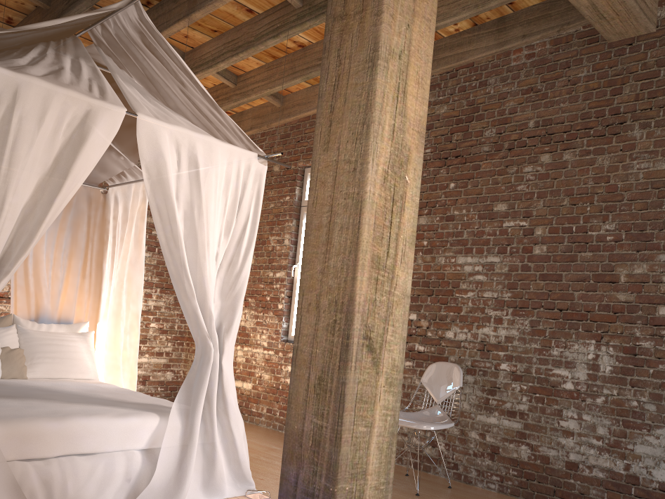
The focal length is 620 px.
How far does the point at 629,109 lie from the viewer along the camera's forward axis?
4106 mm

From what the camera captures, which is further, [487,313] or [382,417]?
[487,313]

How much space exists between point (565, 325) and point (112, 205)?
3.82 meters

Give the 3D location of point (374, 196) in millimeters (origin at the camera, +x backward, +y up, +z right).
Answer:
(-2060, 173, 139)

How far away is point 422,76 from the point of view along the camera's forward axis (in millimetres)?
2251

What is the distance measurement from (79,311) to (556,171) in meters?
4.01

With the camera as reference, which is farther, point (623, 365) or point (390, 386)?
point (623, 365)

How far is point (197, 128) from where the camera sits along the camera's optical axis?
12.1ft

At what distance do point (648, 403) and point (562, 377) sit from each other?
1.89 ft

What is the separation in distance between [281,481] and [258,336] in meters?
4.44

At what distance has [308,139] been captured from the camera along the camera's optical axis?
6401 millimetres

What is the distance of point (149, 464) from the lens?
3403mm

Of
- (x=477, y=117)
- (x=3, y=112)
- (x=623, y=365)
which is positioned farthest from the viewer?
(x=477, y=117)

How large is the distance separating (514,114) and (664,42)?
108 cm

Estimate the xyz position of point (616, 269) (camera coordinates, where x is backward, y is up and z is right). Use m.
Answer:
(-3.98, -0.13, 1.86)

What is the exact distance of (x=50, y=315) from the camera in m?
5.13

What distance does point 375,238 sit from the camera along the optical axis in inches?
81.1

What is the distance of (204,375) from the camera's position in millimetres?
3579

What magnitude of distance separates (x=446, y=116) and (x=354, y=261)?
3.48 meters

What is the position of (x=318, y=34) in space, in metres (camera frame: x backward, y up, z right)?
(-5.39, 1.79, -0.12)

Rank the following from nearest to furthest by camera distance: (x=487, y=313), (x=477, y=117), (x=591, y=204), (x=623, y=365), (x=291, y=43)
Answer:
(x=623, y=365), (x=591, y=204), (x=487, y=313), (x=477, y=117), (x=291, y=43)

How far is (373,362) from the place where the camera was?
205 cm
